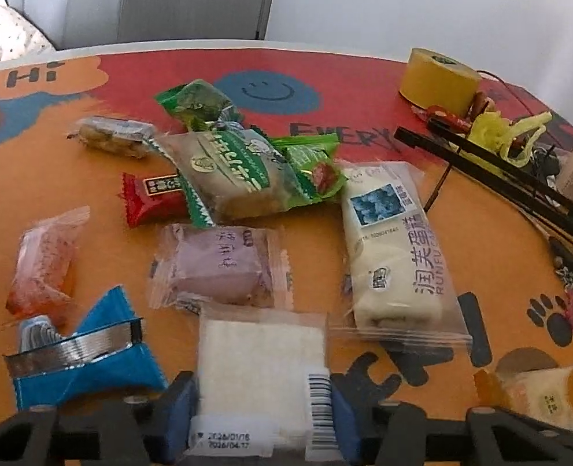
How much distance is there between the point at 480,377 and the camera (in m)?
0.18

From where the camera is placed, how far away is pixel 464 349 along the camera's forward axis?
20.7 cm

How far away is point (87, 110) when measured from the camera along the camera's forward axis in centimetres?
30.0

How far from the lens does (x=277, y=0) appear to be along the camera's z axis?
5.617ft

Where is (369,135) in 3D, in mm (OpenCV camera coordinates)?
(68, -81, 347)

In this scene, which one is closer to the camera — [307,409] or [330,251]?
[307,409]

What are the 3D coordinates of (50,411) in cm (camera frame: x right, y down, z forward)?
(-5.4, 4.0, 8.2)

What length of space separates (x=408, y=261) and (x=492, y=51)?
797 millimetres

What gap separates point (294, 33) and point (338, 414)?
5.672 feet

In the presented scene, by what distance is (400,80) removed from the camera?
18.62 inches

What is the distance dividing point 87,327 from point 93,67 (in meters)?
0.31

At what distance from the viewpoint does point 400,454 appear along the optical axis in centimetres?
7.4

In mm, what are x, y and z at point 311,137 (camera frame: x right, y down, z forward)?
(17, -62, 275)

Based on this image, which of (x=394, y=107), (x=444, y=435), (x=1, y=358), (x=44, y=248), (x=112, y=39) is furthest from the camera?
(x=112, y=39)

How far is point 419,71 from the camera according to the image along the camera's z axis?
403 millimetres

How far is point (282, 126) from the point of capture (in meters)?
0.33

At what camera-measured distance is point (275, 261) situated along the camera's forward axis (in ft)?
0.65

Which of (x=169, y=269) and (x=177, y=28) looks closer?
(x=169, y=269)

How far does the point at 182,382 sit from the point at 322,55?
0.44 meters

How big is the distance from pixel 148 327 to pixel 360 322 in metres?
0.10

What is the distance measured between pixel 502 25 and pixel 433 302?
0.81m

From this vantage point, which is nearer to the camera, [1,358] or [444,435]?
[444,435]

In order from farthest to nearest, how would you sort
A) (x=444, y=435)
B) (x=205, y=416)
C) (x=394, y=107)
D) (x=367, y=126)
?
(x=394, y=107), (x=367, y=126), (x=205, y=416), (x=444, y=435)
